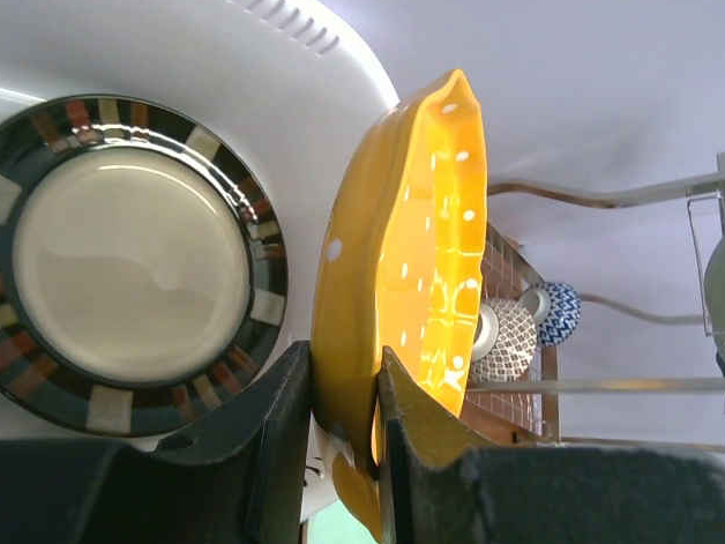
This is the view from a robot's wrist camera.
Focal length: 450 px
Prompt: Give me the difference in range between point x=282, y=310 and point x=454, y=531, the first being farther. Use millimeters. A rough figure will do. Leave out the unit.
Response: 338

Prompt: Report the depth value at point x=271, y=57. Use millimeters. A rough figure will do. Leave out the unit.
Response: 298

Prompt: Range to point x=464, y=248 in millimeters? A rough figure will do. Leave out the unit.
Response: 249

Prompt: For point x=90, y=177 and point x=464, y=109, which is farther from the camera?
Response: point x=90, y=177

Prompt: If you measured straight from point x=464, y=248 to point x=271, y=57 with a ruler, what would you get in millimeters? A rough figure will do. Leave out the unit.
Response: 181

